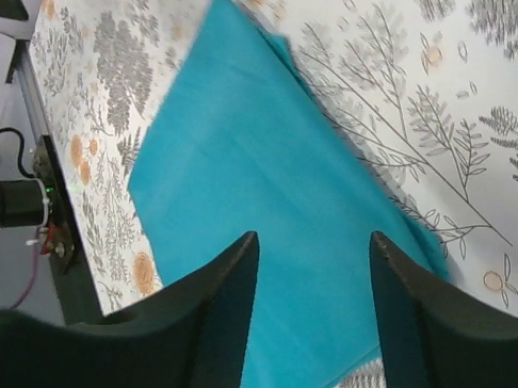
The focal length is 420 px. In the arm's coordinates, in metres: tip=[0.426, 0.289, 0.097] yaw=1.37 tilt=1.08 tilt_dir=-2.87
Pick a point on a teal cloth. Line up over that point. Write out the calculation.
Teal cloth: at (242, 155)
Going straight down, the gripper lands at: (413, 228)
Offset right in the image ≈ -0.109 m
Offset up in the image ≈ 0.042 m
Image right, in the arm's axes = (cos(yaw), sin(yaw)) = (cos(1.37), sin(1.37)) = (0.199, 0.980)
Image up, in the arm's axes = (-sin(yaw), cos(yaw)) = (-0.980, 0.199)
Move = offset right · image right + offset up · image up = -0.109 · (0.199, 0.980) + 0.042 · (-0.980, 0.199) = (-0.063, -0.098) m
New position = tip + move = (0.426, 0.289) + (-0.063, -0.098) = (0.363, 0.191) m
Distance to move = √((-0.063)² + (-0.098)²) = 0.117 m
Lined up before the move (within 0.02 m)? 0.117 ≥ 0.02, so no
